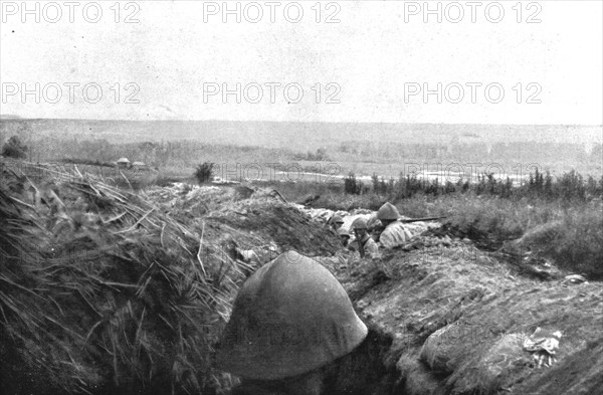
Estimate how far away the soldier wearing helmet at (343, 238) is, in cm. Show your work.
Endpoints: (339, 228), (347, 245)
Actual size ~ 35.5 cm
Apparent size = sqrt((347 - 339)**2 + (245 - 228)**2) = 19 px
Focal length ~ 830 px
Depth = focal length * actual size / apparent size = 830 * 35.5 / 19 = 1550.8 cm
